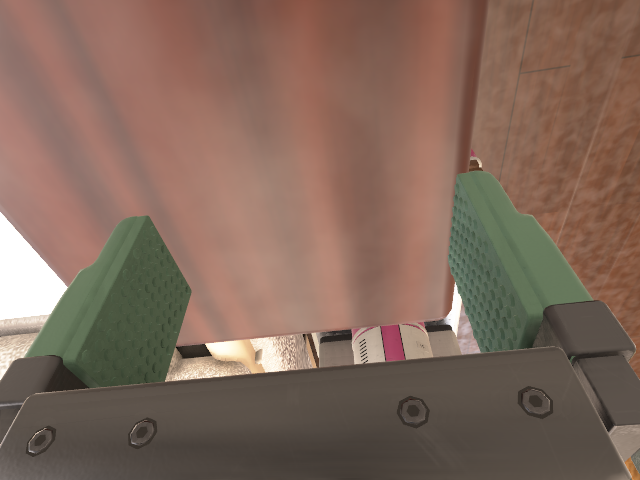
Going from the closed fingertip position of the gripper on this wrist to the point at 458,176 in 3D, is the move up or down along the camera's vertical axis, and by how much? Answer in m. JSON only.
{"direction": "up", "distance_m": 0.018}

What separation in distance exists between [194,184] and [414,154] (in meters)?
0.112

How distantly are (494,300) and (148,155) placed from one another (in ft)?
0.545

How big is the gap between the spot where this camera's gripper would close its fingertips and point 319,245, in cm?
9.9

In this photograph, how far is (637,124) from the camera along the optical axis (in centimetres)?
116.0

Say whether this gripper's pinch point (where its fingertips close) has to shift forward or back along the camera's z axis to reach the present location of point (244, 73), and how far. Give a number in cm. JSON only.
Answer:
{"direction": "forward", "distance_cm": 3.2}

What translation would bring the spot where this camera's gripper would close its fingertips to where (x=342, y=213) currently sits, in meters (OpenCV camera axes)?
(0.017, -0.014, 0.083)

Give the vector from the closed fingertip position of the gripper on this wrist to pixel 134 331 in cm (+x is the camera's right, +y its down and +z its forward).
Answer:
(-4.7, 2.6, -2.3)

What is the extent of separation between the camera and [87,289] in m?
0.100

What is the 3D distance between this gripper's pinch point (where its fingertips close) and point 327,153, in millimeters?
72

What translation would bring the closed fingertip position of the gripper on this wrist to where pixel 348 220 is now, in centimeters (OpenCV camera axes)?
(2.0, -1.1, 8.6)

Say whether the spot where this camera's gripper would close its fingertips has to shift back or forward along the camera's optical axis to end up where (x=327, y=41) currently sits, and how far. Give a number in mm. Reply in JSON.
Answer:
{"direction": "forward", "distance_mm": 24}

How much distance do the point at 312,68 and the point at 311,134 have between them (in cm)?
3.0

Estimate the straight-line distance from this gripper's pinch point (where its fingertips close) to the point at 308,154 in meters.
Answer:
0.071

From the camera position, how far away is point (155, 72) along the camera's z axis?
162mm

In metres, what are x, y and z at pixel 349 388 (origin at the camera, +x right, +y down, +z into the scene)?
(0.005, 0.024, 0.063)

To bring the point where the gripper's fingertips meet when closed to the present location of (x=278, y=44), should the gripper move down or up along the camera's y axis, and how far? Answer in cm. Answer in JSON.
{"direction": "up", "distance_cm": 7.8}

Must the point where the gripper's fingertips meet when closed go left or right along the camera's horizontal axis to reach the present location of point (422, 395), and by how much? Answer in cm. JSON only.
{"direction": "right", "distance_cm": 2.0}

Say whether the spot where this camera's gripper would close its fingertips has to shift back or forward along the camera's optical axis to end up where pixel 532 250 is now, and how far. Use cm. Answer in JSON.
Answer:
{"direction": "back", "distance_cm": 4.5}

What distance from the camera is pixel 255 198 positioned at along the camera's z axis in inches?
8.12
